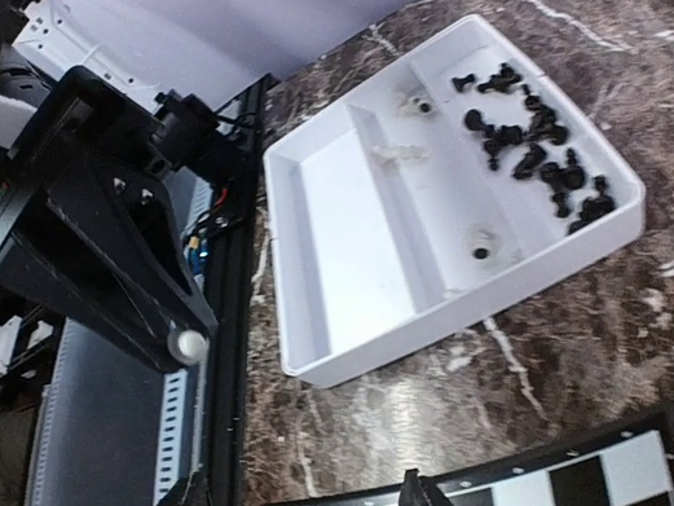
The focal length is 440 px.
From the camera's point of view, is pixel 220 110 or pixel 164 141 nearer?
pixel 164 141

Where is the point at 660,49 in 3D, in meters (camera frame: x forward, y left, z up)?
(0.286, -0.280, 0.176)

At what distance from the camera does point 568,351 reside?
0.794 feet

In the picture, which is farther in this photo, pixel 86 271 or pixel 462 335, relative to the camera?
pixel 462 335

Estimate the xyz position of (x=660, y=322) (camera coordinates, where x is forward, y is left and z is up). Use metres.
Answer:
(0.214, -0.193, -0.038)

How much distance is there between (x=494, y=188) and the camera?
1.068ft

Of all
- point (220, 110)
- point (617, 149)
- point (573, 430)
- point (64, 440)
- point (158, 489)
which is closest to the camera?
point (573, 430)

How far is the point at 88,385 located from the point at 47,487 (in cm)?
19.1

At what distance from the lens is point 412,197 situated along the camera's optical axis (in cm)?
37.1

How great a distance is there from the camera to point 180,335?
0.143 metres

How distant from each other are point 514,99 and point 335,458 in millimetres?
328

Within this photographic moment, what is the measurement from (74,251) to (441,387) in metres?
0.234

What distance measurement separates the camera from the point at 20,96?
0.153 m

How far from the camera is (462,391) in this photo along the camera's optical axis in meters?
0.271

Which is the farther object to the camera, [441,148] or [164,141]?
[164,141]

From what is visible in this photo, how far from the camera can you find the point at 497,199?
320mm

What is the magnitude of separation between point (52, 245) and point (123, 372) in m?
0.443

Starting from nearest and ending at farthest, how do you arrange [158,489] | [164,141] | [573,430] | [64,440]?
1. [573,430]
2. [158,489]
3. [164,141]
4. [64,440]

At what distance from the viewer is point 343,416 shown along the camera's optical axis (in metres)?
0.312

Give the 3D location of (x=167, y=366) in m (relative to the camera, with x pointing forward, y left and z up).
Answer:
(0.145, 0.060, -0.040)

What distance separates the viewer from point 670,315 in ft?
0.695

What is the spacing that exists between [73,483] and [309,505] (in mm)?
417

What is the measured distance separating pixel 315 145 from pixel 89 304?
0.371m
